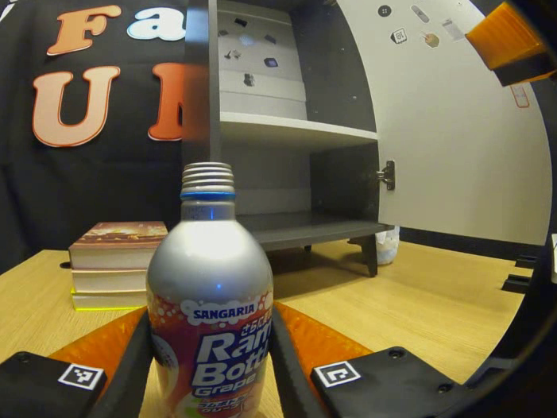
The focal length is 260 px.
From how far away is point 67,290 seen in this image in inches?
13.51

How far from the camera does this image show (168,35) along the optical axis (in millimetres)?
669

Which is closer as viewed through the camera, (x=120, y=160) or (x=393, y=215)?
(x=393, y=215)

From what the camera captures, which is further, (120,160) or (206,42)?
(120,160)

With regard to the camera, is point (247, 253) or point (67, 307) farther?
point (67, 307)

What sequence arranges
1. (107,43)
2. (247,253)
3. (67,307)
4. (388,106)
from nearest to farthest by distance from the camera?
(247,253) → (67,307) → (388,106) → (107,43)

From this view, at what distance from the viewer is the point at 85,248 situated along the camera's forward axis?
1.008ft

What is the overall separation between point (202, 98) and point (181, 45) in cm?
61.1

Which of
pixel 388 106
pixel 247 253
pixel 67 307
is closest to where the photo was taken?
pixel 247 253

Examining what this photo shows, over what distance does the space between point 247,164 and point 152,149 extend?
0.317 m

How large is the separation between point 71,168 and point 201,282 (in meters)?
0.781

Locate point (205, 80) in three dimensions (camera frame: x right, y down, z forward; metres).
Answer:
(-0.102, -0.228, 0.337)

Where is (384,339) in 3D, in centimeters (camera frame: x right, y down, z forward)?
(17.0, 21.0, 30.2)

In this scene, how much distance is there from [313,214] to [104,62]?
0.876 metres

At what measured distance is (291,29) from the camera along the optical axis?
0.697 metres

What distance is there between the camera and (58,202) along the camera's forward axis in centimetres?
56.9

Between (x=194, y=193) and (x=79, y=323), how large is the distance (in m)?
0.360

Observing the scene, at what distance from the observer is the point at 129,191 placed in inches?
26.51

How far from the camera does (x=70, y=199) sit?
0.584 m

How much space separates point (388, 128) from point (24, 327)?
29.49 inches

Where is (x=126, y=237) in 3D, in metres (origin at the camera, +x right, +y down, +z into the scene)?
(-0.272, 0.064, 0.401)

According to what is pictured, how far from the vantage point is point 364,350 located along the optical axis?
9.1 cm

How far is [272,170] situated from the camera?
67.2 cm
